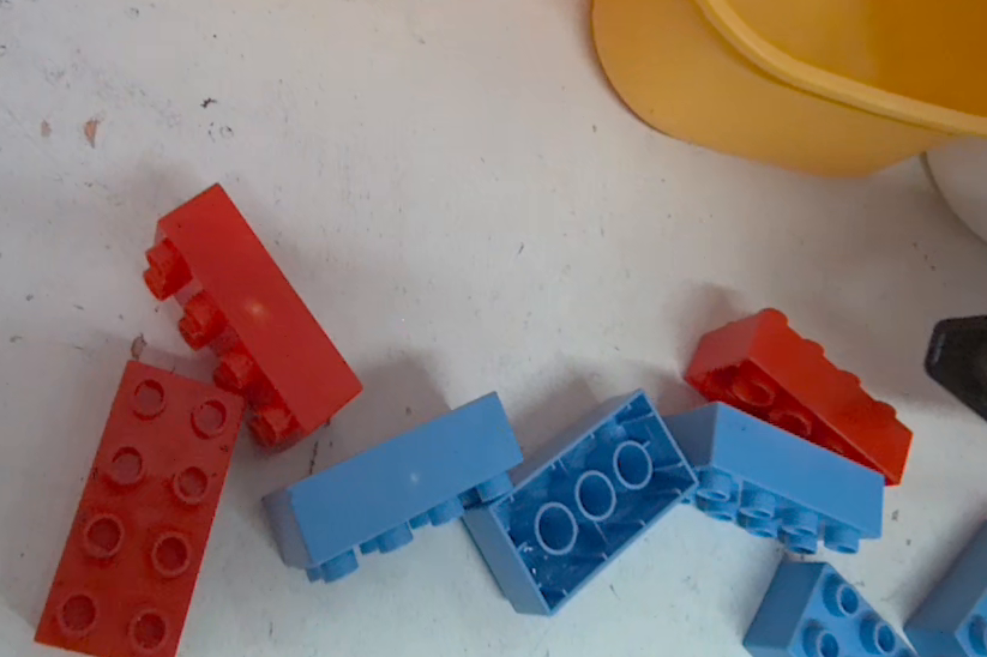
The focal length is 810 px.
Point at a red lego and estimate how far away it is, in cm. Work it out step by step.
Position in the image: (170, 432)
Edges: (81, 499), (207, 541)
Apparent span = √((207 − 81)² + (541 − 499)²) = 133 px
Physical span ≈ 3.1 cm
Distance = focal length × physical span ÷ apparent span = 810 × 3.1 ÷ 133 = 18.9 cm
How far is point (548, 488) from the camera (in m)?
0.237
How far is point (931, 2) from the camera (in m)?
0.329
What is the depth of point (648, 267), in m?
0.286
